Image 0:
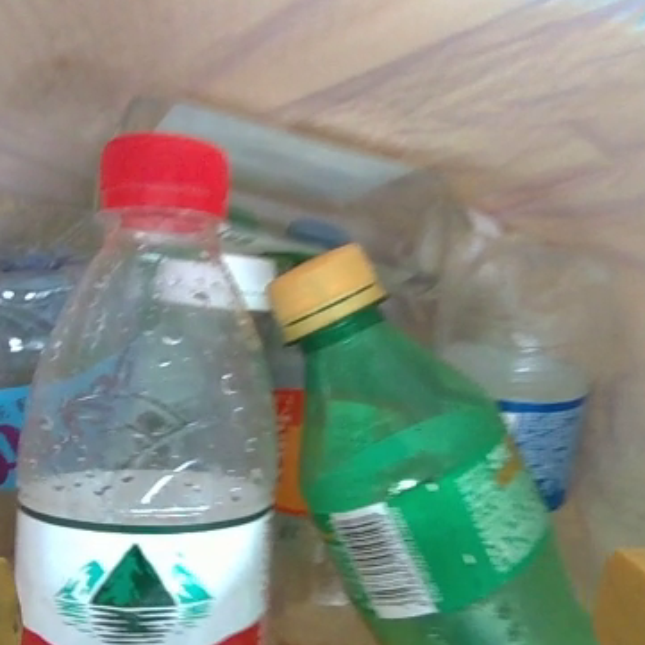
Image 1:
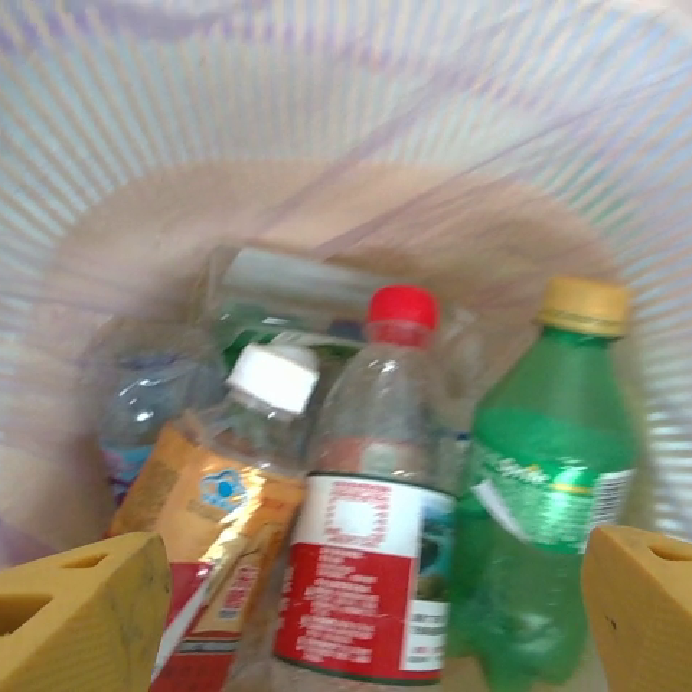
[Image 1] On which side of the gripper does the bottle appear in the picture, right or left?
right
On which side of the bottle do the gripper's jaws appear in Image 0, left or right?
right
